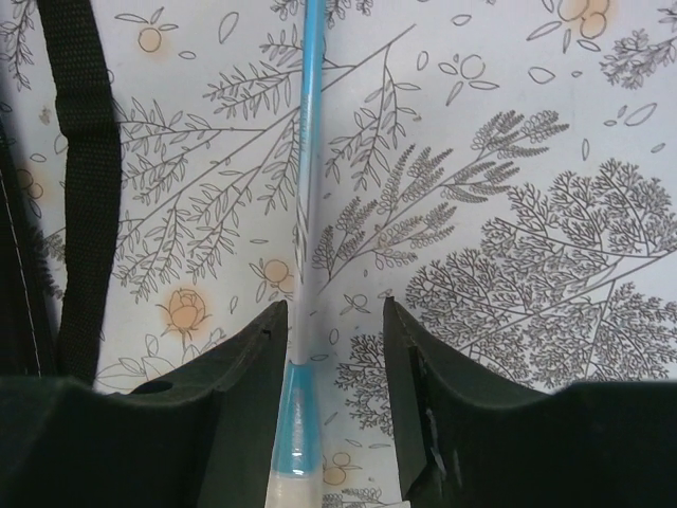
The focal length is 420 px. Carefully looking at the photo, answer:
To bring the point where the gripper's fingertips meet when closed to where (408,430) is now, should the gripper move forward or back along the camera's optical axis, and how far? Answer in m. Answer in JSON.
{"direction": "back", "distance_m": 0.054}

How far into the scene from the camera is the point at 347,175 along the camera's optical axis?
15.9cm

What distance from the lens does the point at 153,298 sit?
0.179 metres

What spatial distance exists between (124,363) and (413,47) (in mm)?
180

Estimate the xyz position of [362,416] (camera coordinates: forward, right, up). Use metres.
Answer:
(0.189, 0.011, -0.072)

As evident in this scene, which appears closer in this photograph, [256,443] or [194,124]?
[256,443]

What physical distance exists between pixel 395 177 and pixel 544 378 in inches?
4.27

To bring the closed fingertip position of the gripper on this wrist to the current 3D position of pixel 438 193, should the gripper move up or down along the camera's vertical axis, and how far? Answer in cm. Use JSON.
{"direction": "up", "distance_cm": 4.4}

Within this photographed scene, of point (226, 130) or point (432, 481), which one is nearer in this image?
point (432, 481)

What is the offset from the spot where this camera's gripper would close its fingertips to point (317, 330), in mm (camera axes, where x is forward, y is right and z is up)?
(29, -8, -12)

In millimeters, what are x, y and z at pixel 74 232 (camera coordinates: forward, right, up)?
(172, -110, 11)

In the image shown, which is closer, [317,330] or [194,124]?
[194,124]

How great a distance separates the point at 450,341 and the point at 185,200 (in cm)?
12.3

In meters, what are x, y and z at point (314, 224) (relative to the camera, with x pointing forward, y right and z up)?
(0.165, -0.010, 0.013)

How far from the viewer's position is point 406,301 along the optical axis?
0.172m

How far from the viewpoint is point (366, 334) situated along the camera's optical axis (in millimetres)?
177

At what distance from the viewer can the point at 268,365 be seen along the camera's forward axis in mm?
109

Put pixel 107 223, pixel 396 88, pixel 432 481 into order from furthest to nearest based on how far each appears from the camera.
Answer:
1. pixel 107 223
2. pixel 396 88
3. pixel 432 481

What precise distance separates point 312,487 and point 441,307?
3.75 inches

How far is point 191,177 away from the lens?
16.3cm

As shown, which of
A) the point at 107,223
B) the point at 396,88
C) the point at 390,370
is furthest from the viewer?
the point at 107,223

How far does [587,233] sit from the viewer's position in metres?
0.159

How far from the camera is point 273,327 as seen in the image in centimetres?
11.8

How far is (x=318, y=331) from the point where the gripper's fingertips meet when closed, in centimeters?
3.2

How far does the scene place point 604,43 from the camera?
14.1 cm

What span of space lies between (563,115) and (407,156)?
57 mm

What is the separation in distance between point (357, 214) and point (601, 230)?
94mm
